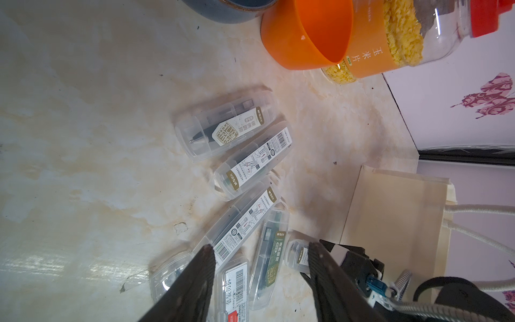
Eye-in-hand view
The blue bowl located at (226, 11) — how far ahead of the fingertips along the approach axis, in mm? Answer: Around 131 mm
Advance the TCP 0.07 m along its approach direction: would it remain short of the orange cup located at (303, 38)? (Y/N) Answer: Y
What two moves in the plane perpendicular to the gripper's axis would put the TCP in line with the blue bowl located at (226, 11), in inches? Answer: Left 1.1 in / up 4.8 in
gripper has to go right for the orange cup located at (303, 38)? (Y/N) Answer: Y
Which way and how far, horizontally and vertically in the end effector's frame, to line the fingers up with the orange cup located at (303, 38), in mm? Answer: Right 47 mm / up 105 mm
